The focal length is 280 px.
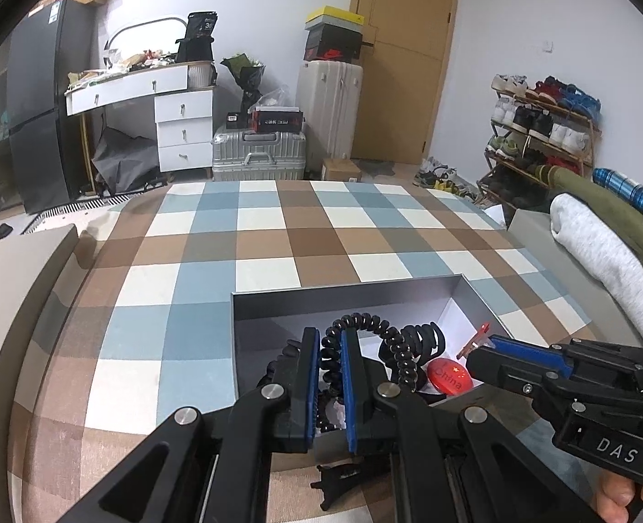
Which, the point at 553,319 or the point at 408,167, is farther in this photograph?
the point at 408,167

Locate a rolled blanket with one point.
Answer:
[602, 247]

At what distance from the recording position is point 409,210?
1.523ft

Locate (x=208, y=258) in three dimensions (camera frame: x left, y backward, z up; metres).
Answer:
(0.126, -0.295, 0.003)

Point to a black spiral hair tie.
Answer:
(374,328)

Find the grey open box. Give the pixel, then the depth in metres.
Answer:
[347,294], 0.193 metres

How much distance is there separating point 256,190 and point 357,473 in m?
0.43

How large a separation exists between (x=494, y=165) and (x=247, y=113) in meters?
1.53

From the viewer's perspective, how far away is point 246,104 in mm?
1569

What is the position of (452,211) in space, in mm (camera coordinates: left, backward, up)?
(-251, -493, 98)

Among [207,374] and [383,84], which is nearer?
[207,374]

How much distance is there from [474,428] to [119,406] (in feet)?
0.71

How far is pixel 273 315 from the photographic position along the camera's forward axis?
0.609 ft

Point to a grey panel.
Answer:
(6,275)

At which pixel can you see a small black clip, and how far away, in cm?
(343,480), 12.6 cm

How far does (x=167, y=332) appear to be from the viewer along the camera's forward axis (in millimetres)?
209

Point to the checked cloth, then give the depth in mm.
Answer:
(283,238), 345 mm

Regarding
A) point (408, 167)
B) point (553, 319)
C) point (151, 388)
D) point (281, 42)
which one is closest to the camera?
point (151, 388)

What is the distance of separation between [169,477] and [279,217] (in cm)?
36.5

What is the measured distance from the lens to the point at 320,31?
122.5cm

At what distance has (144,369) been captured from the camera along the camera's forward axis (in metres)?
0.18

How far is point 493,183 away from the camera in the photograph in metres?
1.44

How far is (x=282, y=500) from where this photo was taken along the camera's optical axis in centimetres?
12.0
